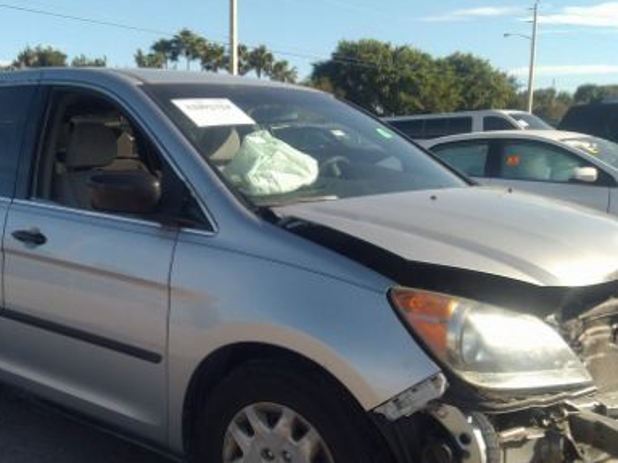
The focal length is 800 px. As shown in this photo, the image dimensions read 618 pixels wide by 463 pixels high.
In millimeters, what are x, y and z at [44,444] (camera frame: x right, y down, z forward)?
(-1370, 1103, 4011)

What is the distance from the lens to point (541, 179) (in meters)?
8.90

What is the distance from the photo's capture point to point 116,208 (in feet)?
10.3

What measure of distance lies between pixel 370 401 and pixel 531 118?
604 inches

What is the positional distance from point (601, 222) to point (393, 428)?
1.45 metres

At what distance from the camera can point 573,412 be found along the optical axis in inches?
102

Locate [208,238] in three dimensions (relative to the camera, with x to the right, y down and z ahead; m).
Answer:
(-0.38, 0.03, 2.97)

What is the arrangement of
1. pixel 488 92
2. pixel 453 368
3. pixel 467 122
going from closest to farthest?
pixel 453 368 < pixel 467 122 < pixel 488 92

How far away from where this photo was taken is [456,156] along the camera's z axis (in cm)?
956

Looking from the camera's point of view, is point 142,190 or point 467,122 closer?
point 142,190

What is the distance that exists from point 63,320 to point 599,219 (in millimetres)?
2320

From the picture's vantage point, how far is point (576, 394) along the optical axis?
2613 mm

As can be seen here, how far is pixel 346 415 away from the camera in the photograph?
257 centimetres

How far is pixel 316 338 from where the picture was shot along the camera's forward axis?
102 inches

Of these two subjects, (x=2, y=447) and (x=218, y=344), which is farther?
(x=2, y=447)

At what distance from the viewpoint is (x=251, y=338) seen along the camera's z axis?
2.77 metres

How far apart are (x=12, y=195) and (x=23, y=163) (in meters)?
0.17

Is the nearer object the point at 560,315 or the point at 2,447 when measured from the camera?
the point at 560,315

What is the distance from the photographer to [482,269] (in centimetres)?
262

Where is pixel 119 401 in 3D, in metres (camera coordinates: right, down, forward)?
(-0.80, 0.72, 3.31)

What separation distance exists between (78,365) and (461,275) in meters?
1.78

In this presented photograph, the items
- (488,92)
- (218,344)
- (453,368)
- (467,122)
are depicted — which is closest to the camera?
(453,368)

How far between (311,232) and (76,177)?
1.53m
